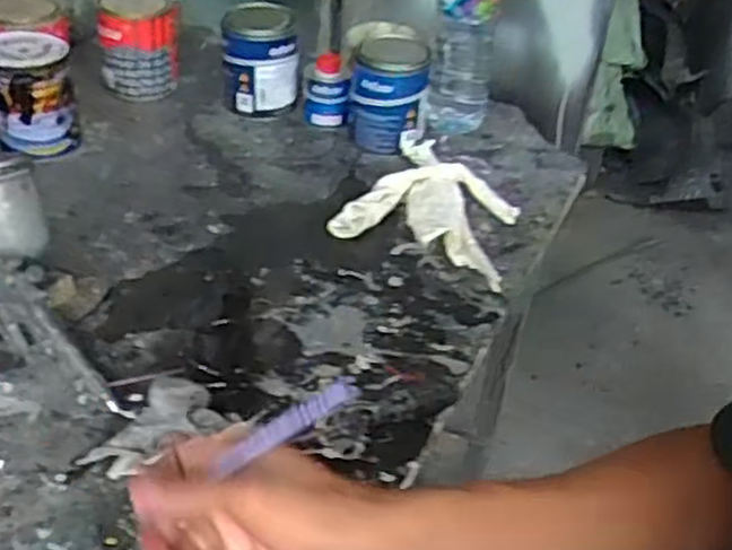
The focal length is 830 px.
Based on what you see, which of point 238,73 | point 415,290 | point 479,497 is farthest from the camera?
point 238,73

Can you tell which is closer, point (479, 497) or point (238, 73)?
point (479, 497)

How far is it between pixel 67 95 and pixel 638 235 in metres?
2.06

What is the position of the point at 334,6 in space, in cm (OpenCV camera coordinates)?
(-8.1, -70.1, 218.9)

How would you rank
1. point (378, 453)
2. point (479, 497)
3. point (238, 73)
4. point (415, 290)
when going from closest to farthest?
point (479, 497), point (378, 453), point (415, 290), point (238, 73)

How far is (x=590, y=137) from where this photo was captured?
2703mm

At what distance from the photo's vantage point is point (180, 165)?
112.8 cm

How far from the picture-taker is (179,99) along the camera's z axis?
1.25 meters

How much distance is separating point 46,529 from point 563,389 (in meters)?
1.71

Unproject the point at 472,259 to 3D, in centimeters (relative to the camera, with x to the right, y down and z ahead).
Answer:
(12.3, -1.8, 95.7)

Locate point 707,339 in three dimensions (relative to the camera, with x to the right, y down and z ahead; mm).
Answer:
(956, 180, 2322)

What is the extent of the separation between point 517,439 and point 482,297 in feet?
3.96

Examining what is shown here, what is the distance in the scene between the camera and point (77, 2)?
1.42 m

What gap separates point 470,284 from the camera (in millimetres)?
937

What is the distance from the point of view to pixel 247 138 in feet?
3.90

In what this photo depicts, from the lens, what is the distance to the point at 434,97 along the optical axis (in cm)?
121.7

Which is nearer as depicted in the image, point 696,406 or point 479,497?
point 479,497

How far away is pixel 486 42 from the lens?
1164 millimetres

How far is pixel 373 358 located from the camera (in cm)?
83.0

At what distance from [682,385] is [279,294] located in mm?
1624

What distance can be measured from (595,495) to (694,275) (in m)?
2.26

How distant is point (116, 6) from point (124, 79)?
3.99 inches

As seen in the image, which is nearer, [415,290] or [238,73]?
[415,290]
